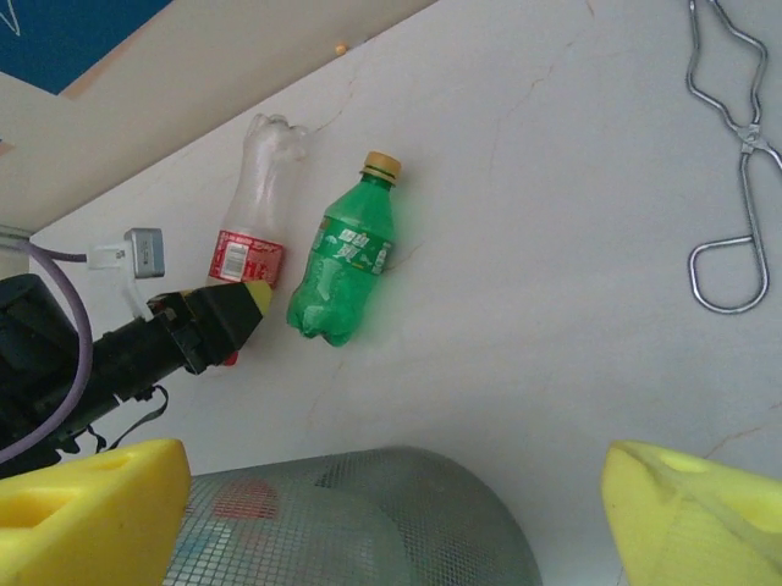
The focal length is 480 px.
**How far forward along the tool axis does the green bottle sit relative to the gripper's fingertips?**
28.4 cm

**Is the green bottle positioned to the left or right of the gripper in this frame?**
left

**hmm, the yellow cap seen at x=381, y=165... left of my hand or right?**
left

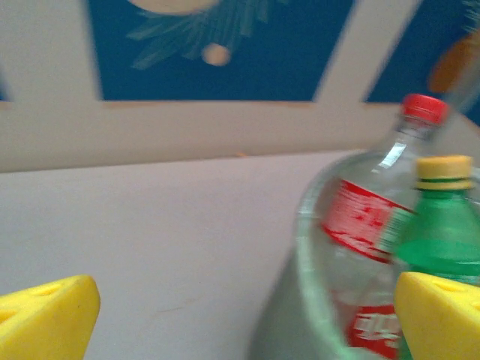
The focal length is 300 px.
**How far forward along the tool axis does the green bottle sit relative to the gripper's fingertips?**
7.4 cm

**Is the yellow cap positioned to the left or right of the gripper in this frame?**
right

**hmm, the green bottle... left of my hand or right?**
right

